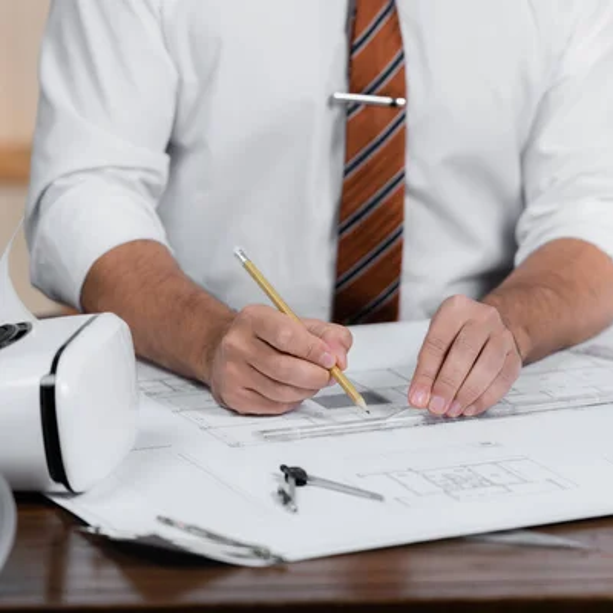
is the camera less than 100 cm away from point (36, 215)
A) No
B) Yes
A
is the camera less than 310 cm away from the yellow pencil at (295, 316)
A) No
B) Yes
B
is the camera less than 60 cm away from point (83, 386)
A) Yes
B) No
B
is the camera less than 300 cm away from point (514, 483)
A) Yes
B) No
A
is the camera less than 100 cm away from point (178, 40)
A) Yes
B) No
B
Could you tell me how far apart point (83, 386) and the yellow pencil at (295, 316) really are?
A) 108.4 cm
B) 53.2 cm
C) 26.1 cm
C
